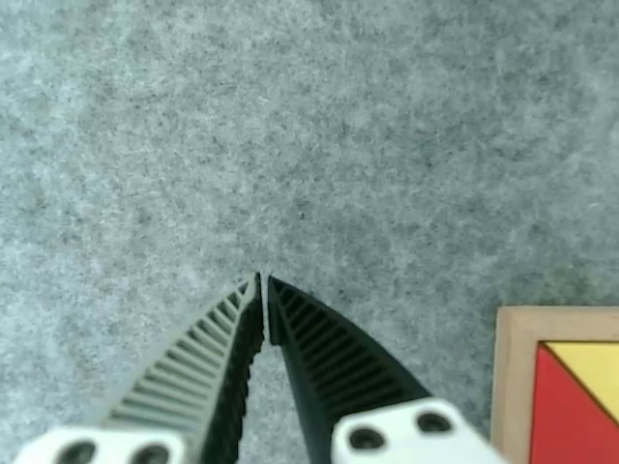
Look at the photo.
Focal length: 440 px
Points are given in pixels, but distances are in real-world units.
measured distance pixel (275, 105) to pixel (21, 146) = 0.085 metres.
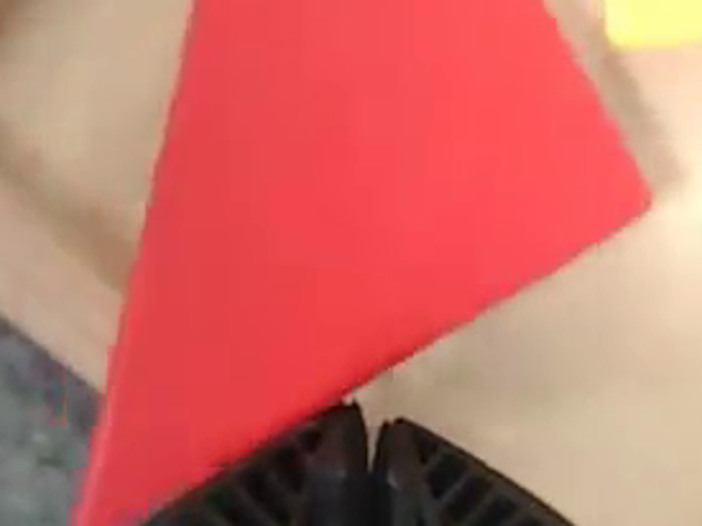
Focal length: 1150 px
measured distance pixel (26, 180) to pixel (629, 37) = 0.066 metres.
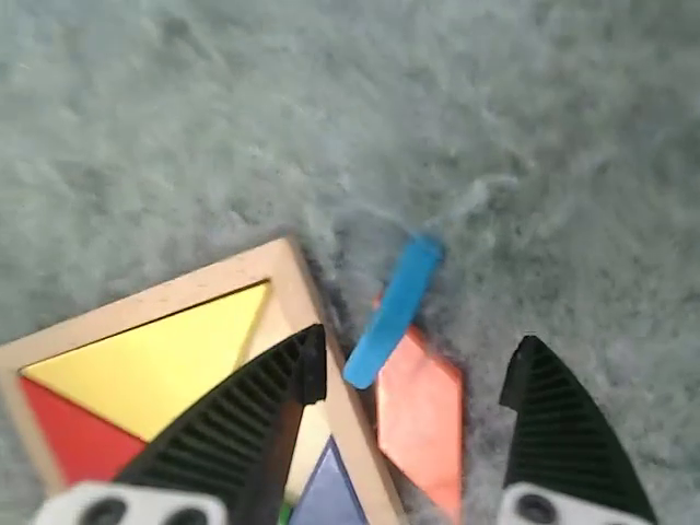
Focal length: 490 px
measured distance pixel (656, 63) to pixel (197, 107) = 0.131 metres.
